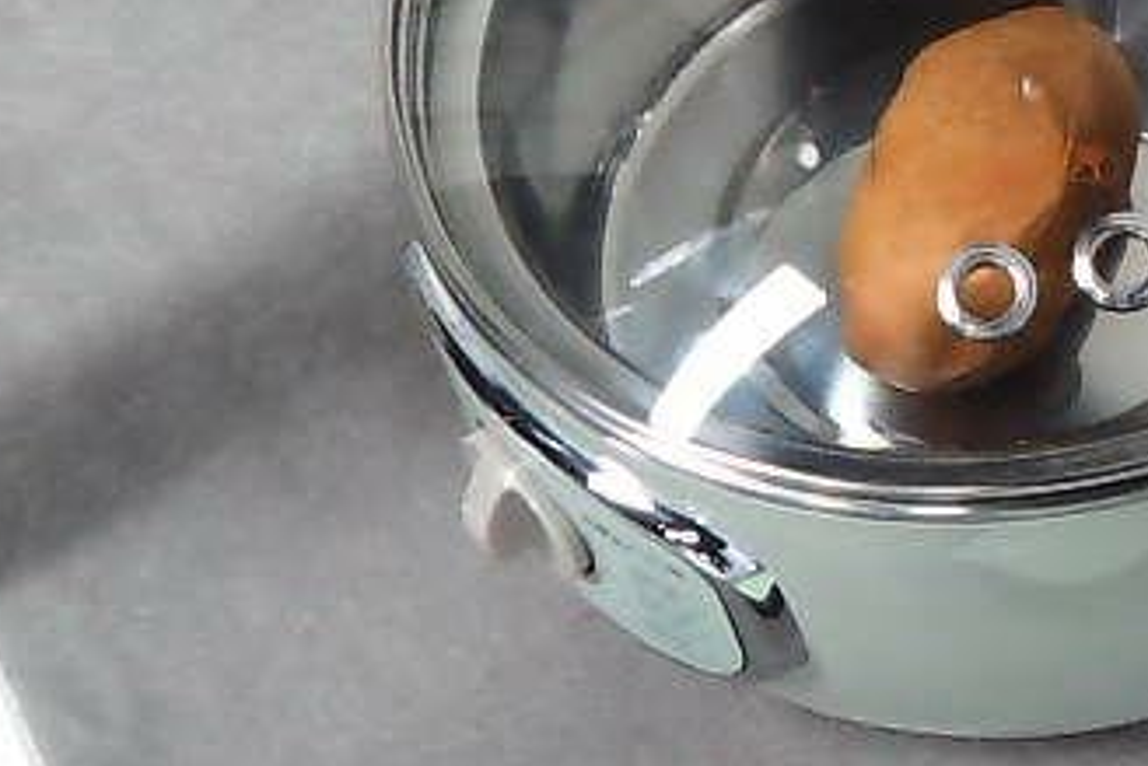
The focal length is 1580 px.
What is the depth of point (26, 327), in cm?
50.5
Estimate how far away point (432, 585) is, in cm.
43.4
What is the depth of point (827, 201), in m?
0.419
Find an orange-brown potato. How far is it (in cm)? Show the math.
Position in the image: (1009, 127)
Endpoints: (886, 381), (1082, 17)
Span in the image = √((1082 - 886)² + (381 - 17)²) = 413 px
Physical span ≈ 8.9 cm
Distance = focal length · physical span / span in the image = 1580 · 8.9 / 413 = 34.0 cm
